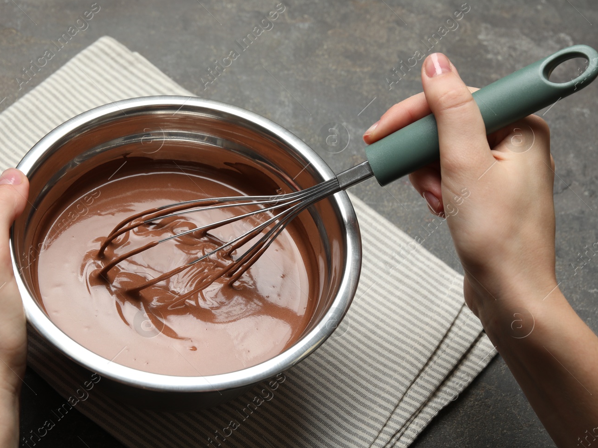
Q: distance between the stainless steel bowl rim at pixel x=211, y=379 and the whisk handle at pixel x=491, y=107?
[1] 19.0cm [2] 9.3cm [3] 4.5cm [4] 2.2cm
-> 1
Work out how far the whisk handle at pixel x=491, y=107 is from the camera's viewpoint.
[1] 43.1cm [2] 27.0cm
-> 1
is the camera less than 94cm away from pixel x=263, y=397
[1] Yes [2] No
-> 1
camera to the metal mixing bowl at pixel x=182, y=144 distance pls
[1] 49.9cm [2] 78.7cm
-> 1
